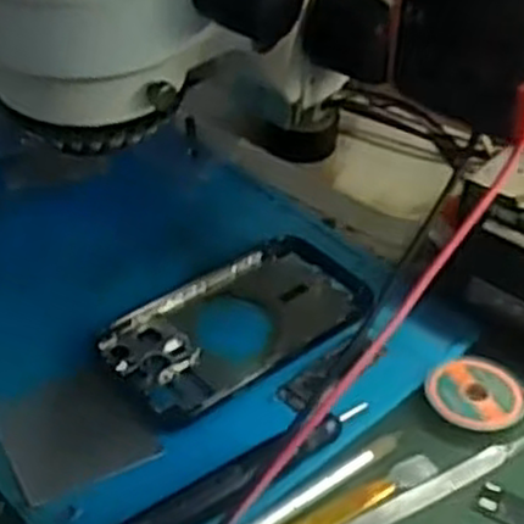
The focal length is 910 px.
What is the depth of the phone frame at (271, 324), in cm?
48.0
